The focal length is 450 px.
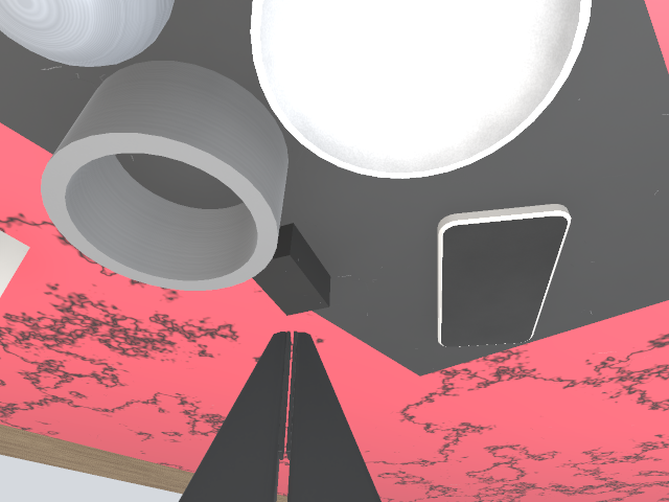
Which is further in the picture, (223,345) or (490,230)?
(223,345)

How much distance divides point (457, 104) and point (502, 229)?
0.085m

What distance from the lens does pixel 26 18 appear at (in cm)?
11.4

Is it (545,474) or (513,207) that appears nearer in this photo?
(513,207)

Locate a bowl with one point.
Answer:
(412,75)

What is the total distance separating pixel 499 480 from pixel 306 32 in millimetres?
724

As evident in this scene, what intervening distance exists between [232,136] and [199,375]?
0.307 meters

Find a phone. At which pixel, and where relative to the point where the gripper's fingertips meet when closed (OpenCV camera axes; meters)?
(497, 272), offset (0.110, -0.012, 0.136)

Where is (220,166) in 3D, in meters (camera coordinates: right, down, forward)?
(-0.041, -0.030, 0.160)

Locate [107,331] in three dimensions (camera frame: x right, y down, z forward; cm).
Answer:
(-18.0, 6.3, 35.5)

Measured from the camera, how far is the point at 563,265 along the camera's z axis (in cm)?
27.5

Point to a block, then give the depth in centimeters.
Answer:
[295, 275], 25.1 centimeters

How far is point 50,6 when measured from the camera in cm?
11.2

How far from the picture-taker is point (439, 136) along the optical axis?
0.187 metres

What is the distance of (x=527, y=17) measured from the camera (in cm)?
15.4

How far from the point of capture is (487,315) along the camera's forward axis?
30.6 centimetres

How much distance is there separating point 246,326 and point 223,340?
0.032 metres

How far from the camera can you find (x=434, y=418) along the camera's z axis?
488mm

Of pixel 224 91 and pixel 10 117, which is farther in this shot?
pixel 10 117

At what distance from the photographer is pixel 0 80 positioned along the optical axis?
0.620 ft
